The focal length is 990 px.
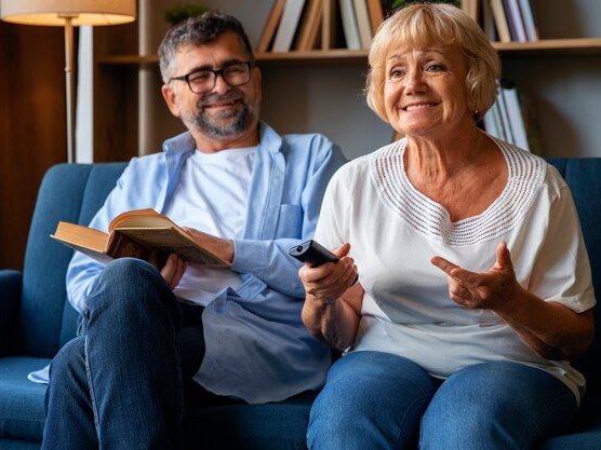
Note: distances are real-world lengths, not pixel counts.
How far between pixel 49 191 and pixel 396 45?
3.61 feet

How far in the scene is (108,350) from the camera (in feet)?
5.54

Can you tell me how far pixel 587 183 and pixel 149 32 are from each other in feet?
6.17

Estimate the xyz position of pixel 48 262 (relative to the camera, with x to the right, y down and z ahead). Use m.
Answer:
(-0.61, 0.09, 2.42)

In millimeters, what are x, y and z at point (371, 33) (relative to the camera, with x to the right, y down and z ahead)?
(212, -572, 2970)

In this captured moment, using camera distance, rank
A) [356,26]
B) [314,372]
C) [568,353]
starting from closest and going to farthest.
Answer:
1. [568,353]
2. [314,372]
3. [356,26]

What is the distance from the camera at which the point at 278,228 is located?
2.16 m

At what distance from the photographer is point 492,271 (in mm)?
1525

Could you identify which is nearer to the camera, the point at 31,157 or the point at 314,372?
the point at 314,372

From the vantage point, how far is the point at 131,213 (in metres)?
1.94

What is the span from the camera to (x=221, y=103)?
228cm

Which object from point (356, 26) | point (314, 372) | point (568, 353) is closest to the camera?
point (568, 353)

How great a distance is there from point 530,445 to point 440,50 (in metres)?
0.71

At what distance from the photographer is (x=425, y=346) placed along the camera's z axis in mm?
1749

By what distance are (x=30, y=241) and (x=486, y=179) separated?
1230 millimetres

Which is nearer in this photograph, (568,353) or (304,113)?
(568,353)

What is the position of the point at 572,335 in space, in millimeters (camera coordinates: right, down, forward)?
(455, 184, 1657)

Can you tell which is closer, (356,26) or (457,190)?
(457,190)

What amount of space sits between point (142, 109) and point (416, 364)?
6.56 ft

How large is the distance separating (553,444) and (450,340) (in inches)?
10.0

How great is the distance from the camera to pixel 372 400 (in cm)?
158

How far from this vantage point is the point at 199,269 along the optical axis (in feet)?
6.93

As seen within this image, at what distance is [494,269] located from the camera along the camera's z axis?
5.02 feet
